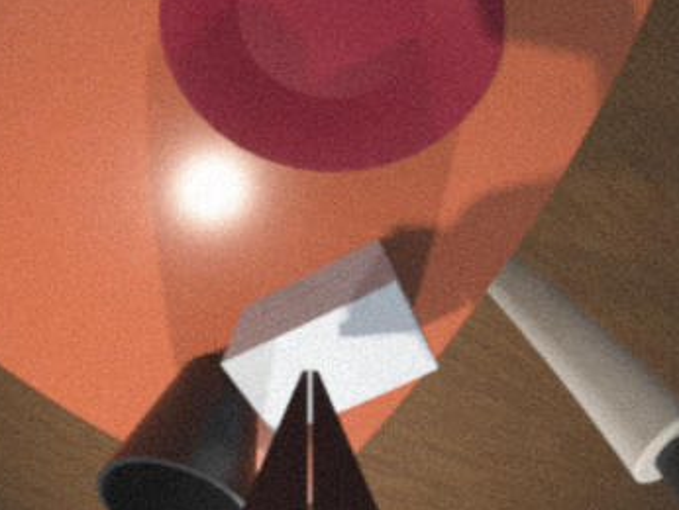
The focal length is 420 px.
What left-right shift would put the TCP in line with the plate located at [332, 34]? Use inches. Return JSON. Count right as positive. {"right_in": 0.5}
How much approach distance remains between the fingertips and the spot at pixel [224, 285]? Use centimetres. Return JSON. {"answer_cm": 10.1}
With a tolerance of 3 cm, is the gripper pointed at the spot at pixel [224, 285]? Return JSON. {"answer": false}
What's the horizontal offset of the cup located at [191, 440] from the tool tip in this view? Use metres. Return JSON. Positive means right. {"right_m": -0.056}
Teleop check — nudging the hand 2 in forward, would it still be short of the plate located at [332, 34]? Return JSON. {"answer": true}
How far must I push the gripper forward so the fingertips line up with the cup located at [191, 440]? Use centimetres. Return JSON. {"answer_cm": 0.8}
